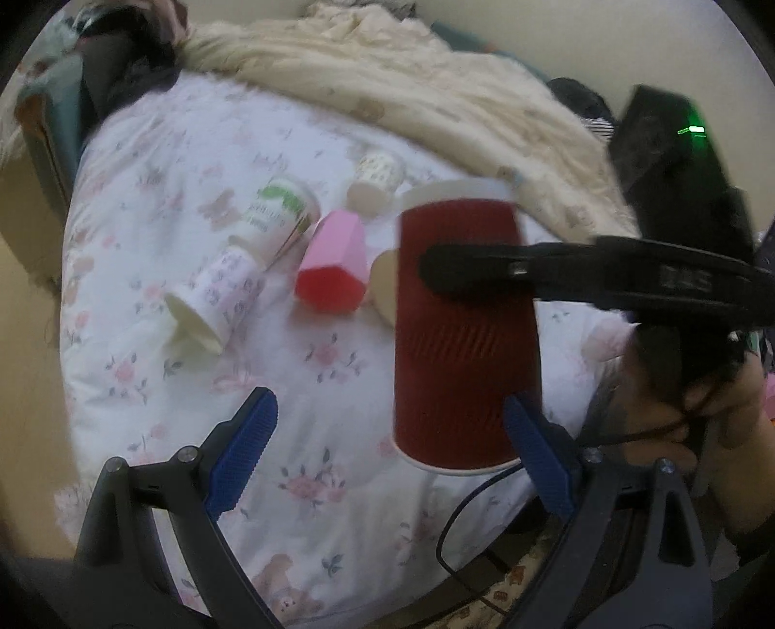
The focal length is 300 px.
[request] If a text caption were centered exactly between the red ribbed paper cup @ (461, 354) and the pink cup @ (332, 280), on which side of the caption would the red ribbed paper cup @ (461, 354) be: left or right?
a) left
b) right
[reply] b
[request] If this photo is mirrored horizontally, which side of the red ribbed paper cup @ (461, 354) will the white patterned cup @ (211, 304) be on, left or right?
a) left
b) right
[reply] b
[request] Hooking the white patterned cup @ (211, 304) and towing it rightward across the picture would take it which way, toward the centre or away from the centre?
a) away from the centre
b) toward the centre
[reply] b
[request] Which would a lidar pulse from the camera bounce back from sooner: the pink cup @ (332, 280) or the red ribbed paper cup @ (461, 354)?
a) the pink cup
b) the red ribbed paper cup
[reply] b
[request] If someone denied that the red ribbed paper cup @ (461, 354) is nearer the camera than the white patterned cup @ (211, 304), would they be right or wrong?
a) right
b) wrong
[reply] b
